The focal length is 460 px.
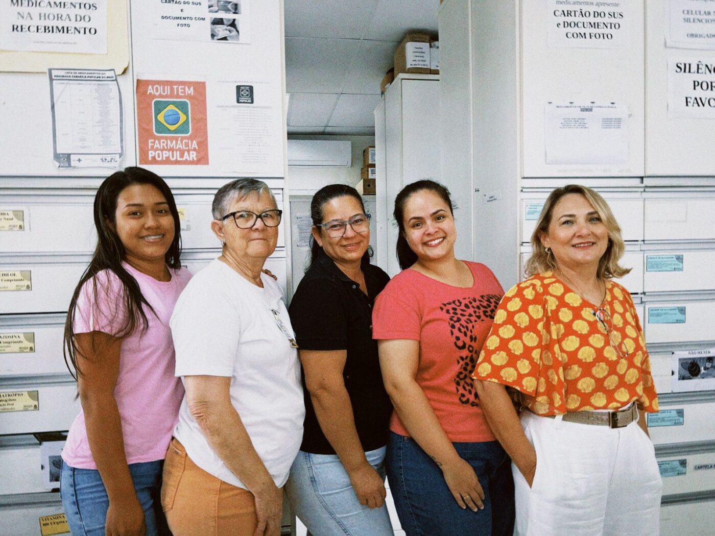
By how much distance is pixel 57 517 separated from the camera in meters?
1.47

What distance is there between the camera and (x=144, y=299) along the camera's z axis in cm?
119

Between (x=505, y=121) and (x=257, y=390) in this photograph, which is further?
(x=505, y=121)

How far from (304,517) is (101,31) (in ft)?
5.17

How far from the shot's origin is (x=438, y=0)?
9.44 feet

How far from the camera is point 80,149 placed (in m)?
1.43

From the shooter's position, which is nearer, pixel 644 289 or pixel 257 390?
pixel 257 390

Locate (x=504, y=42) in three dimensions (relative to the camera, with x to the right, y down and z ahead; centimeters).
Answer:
(54, -83, 169)

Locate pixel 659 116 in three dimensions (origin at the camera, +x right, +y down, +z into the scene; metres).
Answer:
(1.11, -0.56, 1.69)

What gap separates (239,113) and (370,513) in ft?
4.16

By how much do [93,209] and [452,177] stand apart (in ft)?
5.09

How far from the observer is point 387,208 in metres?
3.80

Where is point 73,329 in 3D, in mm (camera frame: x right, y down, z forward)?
(-679, 146, 1103)

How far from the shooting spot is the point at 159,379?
1.21 m

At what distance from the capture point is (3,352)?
141cm

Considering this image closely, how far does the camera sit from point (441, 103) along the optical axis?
2.40 metres

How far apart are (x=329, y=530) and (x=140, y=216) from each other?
1.00 meters

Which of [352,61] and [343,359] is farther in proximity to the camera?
[352,61]

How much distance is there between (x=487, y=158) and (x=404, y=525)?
1348 millimetres

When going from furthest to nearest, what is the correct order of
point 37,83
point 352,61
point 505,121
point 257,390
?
point 352,61 > point 505,121 > point 37,83 > point 257,390

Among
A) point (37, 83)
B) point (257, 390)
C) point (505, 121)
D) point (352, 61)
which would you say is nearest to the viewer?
point (257, 390)

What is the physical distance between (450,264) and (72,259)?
1.17 m

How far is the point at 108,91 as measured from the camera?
4.69ft
